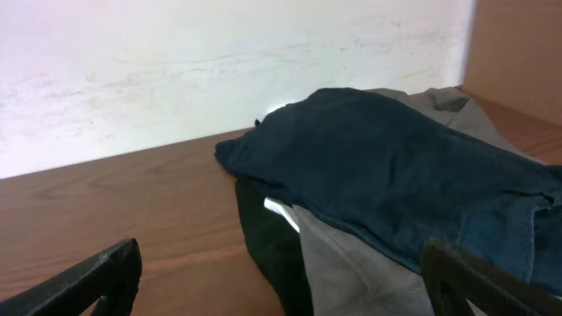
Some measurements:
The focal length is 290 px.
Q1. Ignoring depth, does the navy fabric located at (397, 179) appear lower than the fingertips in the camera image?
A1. No.

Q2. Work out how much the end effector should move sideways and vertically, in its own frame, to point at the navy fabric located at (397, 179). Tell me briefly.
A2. It's 12.6 cm right and 7.7 cm down.

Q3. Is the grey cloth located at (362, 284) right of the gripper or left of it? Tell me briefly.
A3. I'd say right.

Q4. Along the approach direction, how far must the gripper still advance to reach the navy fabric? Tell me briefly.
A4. About 19.5 cm, forward only.

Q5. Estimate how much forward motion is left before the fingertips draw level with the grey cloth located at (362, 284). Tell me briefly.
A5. Roughly 9.6 cm ahead of the tips.

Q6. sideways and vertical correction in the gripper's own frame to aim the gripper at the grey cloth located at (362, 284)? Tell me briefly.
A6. You'd move 6.8 cm right and 12.0 cm down.

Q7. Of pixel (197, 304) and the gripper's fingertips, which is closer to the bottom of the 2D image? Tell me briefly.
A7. Pixel (197, 304) is nearer the bottom of the 2D image than the gripper's fingertips.

